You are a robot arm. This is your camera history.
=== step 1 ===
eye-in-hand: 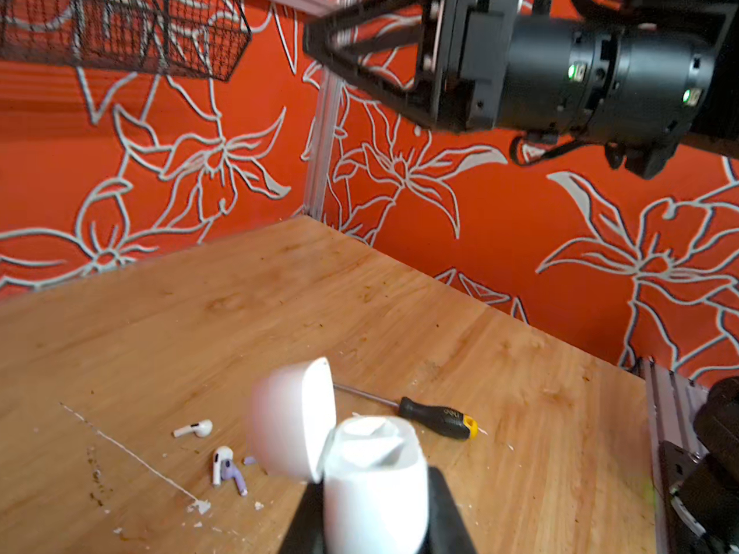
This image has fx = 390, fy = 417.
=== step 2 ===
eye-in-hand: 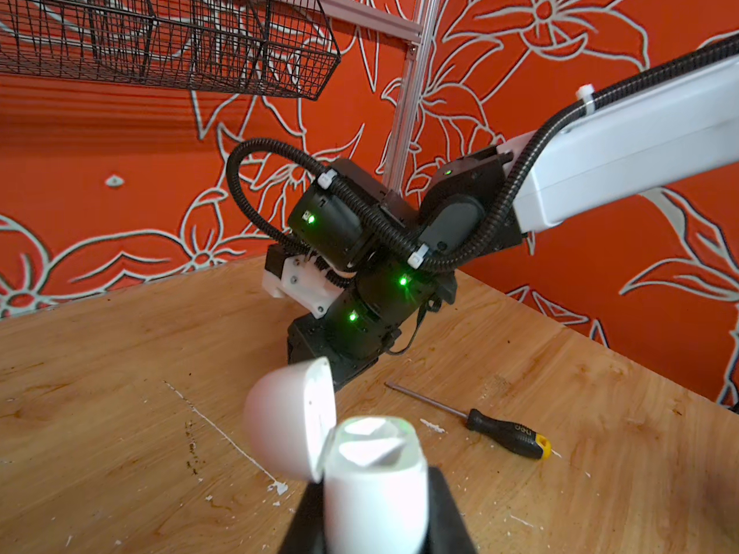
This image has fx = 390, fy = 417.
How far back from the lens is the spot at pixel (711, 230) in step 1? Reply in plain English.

Around 59.0cm.

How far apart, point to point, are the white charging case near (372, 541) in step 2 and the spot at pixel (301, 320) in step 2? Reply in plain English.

Around 28.9cm.

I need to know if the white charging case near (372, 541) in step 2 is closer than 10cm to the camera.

Yes.

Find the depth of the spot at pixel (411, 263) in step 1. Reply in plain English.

87.7cm from the camera.

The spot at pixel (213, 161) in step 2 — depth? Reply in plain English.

It's about 60.7cm away.

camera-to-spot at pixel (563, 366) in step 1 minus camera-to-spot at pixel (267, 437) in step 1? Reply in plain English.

Roughly 52.2cm.

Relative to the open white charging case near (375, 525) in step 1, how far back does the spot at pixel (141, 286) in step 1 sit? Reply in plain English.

47.9cm farther.

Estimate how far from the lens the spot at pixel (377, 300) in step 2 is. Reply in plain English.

Estimated at 31.5cm.

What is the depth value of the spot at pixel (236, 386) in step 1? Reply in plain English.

Roughly 43.6cm from the viewpoint.

